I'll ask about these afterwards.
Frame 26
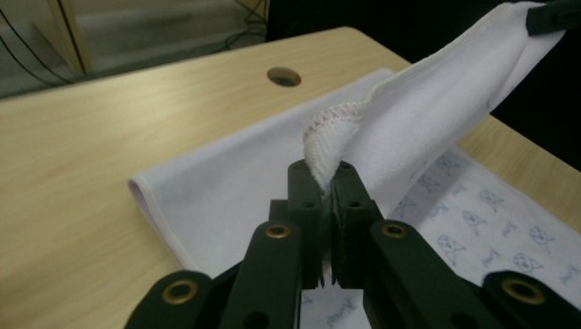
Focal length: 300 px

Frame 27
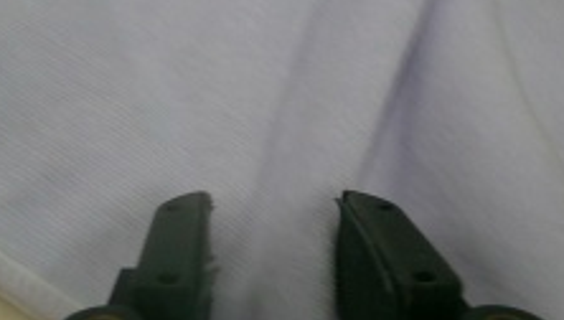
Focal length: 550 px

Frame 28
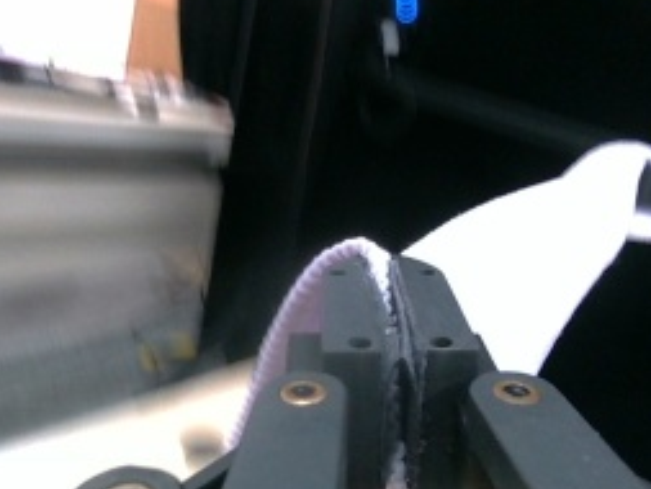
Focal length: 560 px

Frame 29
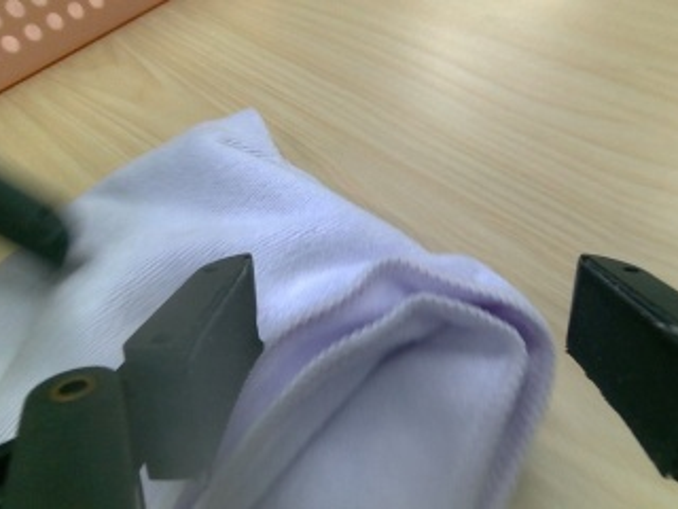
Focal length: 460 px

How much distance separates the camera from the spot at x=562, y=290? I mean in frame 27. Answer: 0.117 m.
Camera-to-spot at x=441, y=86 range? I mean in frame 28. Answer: 1.220 m.
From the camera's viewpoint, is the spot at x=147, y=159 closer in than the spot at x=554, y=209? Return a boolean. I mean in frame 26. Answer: True
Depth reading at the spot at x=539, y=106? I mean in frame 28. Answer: 1.123 m.
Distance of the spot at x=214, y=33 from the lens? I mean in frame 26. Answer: 1.725 m.
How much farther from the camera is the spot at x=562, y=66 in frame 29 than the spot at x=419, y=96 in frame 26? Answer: 0.060 m.
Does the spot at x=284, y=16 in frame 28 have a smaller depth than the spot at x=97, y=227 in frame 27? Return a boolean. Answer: False
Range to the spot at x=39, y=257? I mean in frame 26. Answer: 0.208 m.
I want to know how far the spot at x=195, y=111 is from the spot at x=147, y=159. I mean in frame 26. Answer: 0.083 m.
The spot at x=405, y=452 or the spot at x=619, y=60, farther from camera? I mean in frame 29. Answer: The spot at x=619, y=60.
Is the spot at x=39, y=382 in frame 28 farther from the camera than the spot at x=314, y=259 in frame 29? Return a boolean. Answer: True
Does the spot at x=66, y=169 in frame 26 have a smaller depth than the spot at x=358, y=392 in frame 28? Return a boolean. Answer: False
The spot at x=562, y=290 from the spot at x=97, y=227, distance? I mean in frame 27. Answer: 0.094 m.
